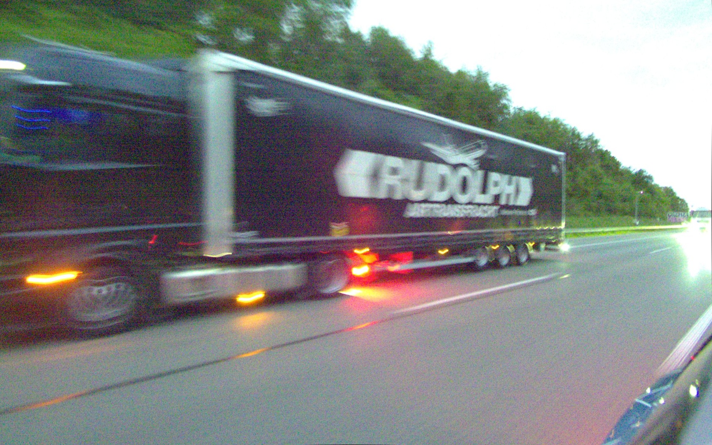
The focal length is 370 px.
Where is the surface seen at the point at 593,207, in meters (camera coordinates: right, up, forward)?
(41.13, 1.73, 62.42)

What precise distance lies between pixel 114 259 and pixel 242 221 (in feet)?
6.52

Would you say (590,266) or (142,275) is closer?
(142,275)

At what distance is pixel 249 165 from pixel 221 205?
0.85 meters

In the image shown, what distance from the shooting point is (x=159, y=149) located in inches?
201

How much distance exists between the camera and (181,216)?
5296mm

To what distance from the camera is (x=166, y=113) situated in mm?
5106

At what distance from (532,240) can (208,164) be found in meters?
11.0

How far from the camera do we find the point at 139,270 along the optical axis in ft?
16.3

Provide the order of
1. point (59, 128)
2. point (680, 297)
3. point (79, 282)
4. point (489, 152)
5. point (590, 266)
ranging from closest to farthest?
point (79, 282) < point (59, 128) < point (680, 297) < point (489, 152) < point (590, 266)

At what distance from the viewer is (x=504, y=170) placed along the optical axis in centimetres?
1116

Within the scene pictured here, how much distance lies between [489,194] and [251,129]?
7351 millimetres

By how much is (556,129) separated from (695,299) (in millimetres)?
69558

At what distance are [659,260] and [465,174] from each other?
31.1 ft

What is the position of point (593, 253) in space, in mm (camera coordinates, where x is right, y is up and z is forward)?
(10891, -1518, 16549)

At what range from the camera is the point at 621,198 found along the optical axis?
69708 millimetres

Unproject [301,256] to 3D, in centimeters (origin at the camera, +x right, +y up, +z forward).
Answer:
(-93, -69, 689)

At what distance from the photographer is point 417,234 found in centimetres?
854

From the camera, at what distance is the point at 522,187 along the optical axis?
11.9 metres

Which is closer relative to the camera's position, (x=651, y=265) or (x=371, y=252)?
(x=371, y=252)

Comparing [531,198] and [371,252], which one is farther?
[531,198]

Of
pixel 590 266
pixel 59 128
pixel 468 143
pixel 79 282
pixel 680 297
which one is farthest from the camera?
pixel 590 266

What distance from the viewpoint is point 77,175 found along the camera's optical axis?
4.64 m
